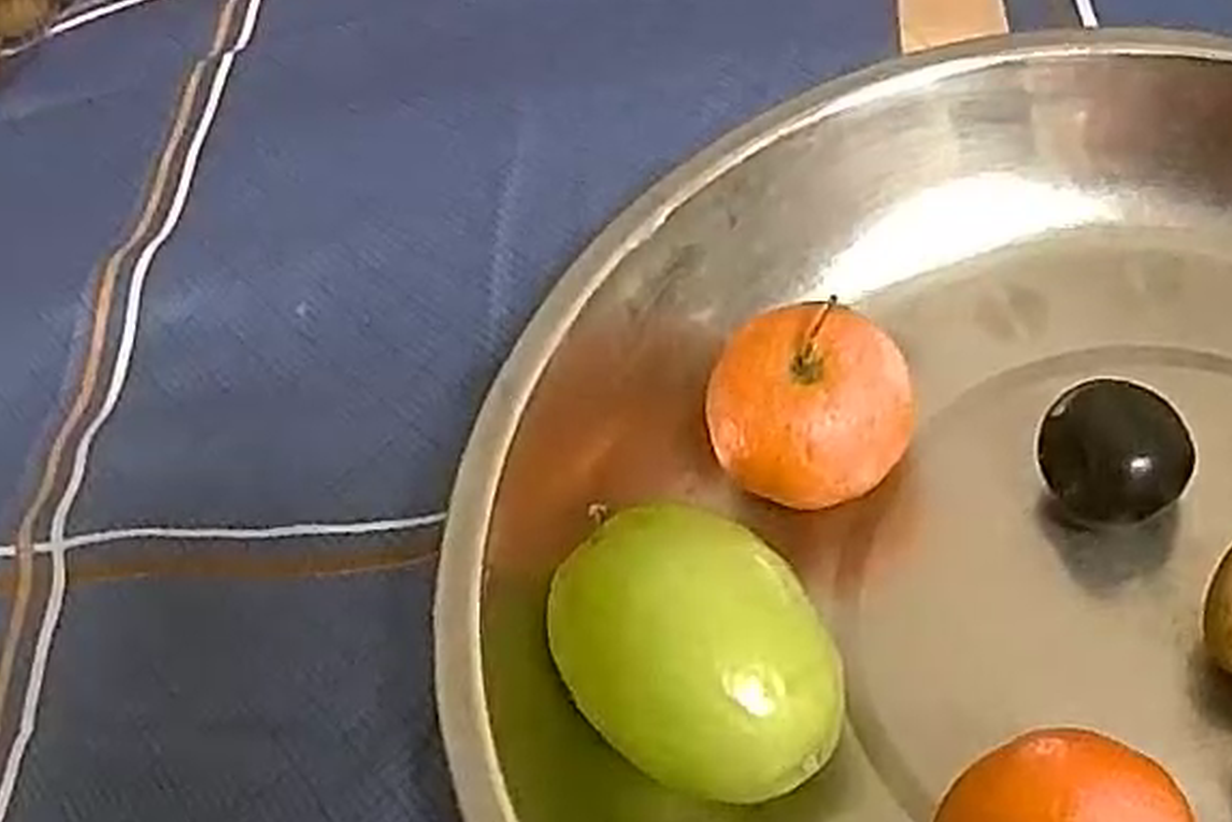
the green fruit seen at (693,650) span across - 2.0 in
the green fruit seen at (693,650) distance from lens - 7.6 in
